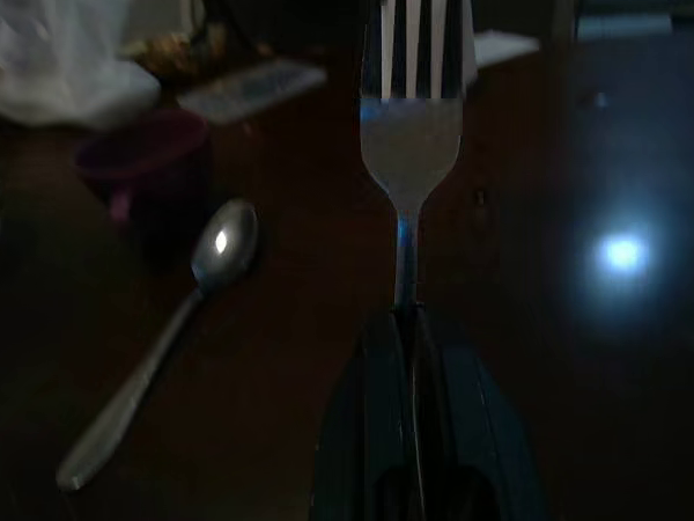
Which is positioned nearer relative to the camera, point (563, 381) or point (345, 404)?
point (345, 404)

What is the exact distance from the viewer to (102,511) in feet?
0.620

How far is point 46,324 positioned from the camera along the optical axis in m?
0.284

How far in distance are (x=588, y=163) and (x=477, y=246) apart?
13.2cm

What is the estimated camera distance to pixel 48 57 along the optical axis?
20.32 inches

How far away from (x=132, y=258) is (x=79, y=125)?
29.8 centimetres

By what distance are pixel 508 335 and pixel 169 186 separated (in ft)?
0.743

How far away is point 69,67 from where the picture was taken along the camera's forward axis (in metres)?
0.504

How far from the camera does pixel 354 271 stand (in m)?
0.286

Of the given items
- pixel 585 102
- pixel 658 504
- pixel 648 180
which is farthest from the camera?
pixel 585 102

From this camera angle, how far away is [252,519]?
176 mm

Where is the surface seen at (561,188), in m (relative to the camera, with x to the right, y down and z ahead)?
(0.151, -0.051, 0.329)

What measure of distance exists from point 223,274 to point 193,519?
0.464 feet

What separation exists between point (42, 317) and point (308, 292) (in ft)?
0.546

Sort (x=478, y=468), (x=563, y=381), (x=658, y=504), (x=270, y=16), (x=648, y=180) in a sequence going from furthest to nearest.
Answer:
1. (x=270, y=16)
2. (x=648, y=180)
3. (x=563, y=381)
4. (x=658, y=504)
5. (x=478, y=468)

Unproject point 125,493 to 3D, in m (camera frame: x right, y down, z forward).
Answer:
(-0.091, 0.096, 0.194)

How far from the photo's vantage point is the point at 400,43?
0.094 metres

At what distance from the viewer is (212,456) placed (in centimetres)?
20.0

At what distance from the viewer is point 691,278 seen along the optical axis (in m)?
0.245

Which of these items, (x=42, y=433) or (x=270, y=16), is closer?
(x=42, y=433)

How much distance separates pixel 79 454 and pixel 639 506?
22.3 centimetres

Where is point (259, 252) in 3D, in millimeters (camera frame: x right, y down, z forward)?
(-58, -5, 314)

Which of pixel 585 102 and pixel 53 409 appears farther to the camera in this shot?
pixel 585 102
